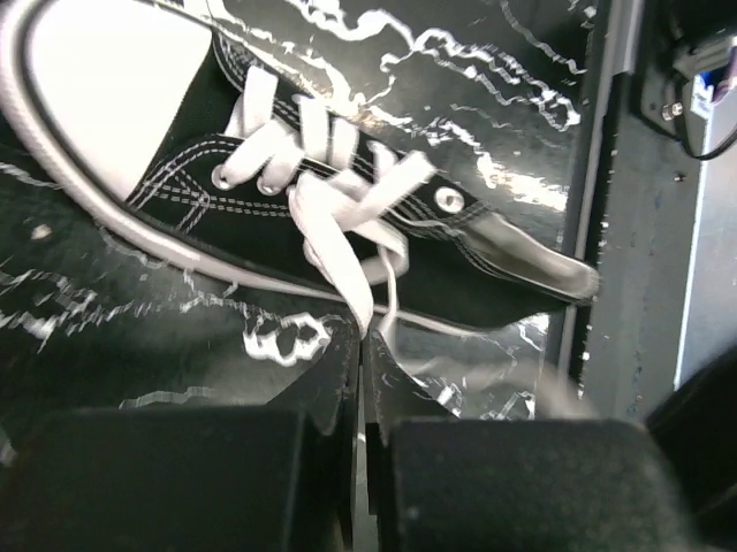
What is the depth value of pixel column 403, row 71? roughly 25.1 centimetres
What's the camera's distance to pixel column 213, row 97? roughly 15.7 centimetres
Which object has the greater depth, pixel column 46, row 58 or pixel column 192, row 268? pixel column 192, row 268
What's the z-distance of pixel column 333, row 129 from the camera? roughly 16.4 centimetres
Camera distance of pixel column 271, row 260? roughly 18.6 centimetres
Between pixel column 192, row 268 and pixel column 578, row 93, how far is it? roughly 29.4 centimetres
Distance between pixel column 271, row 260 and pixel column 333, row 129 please roughly 5.9 centimetres
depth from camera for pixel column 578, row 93 roughly 32.3 centimetres
